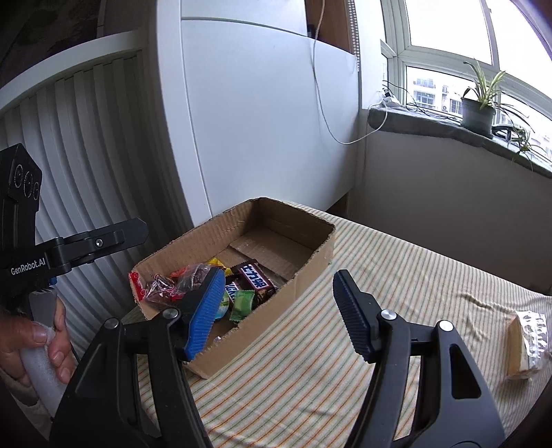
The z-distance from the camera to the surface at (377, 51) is 63.8 centimeters.
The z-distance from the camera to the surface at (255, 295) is 24.8 centimeters.
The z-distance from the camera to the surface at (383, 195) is 73.6 centimeters.
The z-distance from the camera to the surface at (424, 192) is 60.8 centimeters.
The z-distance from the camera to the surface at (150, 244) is 39.9 centimeters.
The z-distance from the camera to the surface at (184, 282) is 24.8 centimeters.
